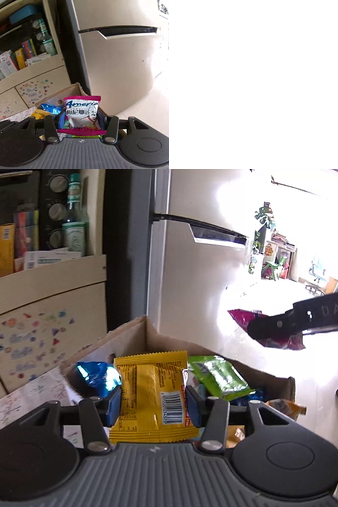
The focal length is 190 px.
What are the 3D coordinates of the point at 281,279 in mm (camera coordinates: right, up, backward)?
(2254, 1159, -3268)

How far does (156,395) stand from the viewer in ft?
0.444

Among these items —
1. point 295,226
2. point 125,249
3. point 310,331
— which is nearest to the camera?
point 310,331

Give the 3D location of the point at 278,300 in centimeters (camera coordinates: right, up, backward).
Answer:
(127.3, 43.6, -196.3)

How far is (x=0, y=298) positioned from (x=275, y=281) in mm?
3667

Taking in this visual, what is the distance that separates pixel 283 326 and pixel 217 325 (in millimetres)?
616

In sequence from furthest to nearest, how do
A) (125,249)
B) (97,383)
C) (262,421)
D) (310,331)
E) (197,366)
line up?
(125,249) > (197,366) > (97,383) > (310,331) > (262,421)

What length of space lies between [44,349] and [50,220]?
26.4cm

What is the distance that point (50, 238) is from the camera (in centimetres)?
30.4

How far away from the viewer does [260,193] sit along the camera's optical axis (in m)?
2.801

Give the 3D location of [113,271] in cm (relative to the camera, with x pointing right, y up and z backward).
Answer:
(-14.0, 17.0, -45.8)

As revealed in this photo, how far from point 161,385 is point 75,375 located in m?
0.157

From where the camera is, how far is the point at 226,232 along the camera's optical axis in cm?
50.9

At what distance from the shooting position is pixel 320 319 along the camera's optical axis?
8.5cm

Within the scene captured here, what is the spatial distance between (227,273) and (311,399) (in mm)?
729

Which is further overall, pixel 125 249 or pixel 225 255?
pixel 225 255

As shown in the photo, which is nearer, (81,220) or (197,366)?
(197,366)

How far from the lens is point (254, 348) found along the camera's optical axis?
1.056 metres

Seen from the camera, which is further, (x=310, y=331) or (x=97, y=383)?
(x=97, y=383)

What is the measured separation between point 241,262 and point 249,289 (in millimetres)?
1571

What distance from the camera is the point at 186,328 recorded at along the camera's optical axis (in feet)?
1.689

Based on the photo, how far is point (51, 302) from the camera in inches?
11.50

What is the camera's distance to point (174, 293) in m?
0.411
